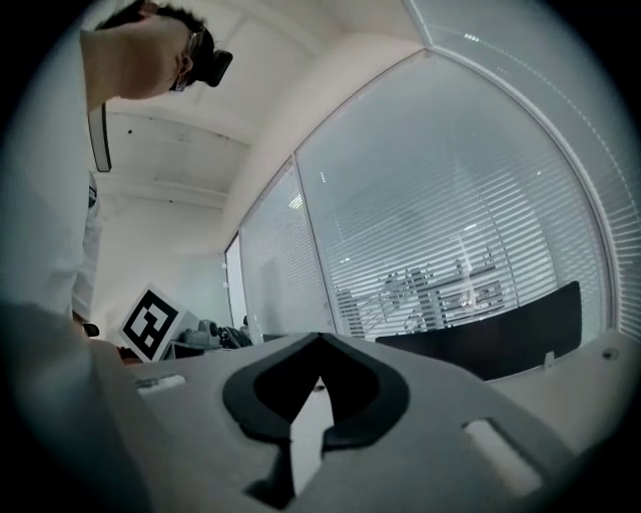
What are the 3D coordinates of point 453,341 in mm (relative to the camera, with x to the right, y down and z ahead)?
(427, 279, 362)

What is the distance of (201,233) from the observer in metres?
2.100

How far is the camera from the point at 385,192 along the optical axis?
1.906ft

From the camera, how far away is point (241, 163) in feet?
6.312

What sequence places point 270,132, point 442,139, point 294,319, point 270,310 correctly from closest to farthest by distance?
point 442,139 < point 294,319 < point 270,310 < point 270,132

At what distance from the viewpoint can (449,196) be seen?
41.7 cm

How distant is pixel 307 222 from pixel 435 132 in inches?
30.27

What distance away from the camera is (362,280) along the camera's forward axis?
0.642 meters

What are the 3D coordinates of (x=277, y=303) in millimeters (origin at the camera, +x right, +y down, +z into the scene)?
(-325, 350, 1061)

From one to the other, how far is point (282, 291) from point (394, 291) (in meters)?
0.738

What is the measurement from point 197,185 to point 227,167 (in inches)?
25.24

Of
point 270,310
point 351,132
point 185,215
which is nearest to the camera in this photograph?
point 351,132

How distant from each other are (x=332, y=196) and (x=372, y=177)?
234 millimetres

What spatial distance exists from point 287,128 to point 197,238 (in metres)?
2.113

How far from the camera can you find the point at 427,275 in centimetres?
46.8

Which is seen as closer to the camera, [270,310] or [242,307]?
[270,310]

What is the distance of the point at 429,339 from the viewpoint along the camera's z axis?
0.417 meters

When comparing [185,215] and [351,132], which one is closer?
[351,132]

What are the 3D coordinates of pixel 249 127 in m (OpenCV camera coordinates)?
(-0.989, -1.751, 1.592)

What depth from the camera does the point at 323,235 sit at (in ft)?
2.637

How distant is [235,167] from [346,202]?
2.278 m

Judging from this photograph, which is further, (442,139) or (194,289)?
(194,289)

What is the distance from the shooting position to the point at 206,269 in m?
1.981
